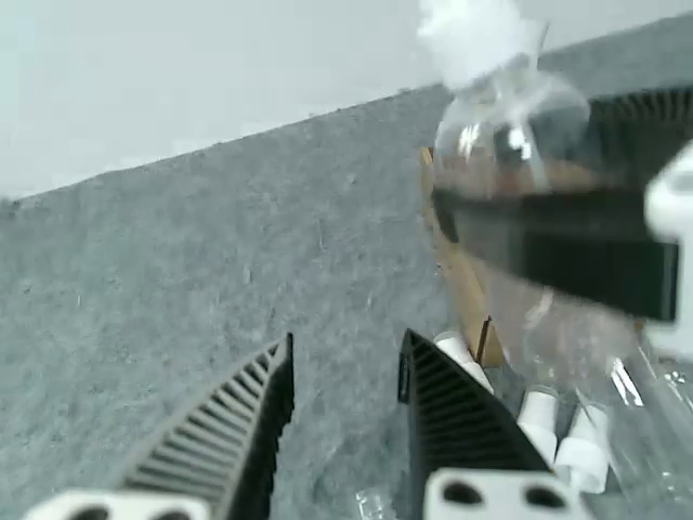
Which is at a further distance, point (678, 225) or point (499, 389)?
point (499, 389)

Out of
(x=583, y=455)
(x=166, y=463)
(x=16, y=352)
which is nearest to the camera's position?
(x=166, y=463)

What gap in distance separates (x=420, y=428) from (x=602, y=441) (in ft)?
0.63

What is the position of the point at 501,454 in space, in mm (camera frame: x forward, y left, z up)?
(83, -27, -32)

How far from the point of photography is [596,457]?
9.17 inches

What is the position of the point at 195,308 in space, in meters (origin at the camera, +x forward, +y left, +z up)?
(0.326, 0.100, -0.030)

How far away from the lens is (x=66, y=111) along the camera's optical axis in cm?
43.1

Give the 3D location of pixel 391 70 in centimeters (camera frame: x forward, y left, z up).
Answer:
(48.8, -4.6, 19.2)

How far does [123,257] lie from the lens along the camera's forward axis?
1.201 feet

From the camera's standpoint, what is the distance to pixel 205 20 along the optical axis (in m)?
0.41

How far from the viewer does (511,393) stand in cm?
26.4

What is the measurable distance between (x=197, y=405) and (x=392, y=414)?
183 mm

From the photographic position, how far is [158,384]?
29.4 cm

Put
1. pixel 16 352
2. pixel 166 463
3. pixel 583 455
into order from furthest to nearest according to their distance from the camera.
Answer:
pixel 16 352 > pixel 583 455 > pixel 166 463

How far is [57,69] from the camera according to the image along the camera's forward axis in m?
0.41

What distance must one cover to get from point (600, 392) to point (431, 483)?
21.5 cm

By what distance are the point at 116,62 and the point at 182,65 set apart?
5.3cm

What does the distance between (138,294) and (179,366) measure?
0.240 ft

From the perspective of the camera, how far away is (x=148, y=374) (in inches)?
11.79

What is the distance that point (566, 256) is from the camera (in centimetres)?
10.2

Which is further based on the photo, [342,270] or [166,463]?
[342,270]

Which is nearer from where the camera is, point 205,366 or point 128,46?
point 205,366

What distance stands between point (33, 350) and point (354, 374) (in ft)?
0.71
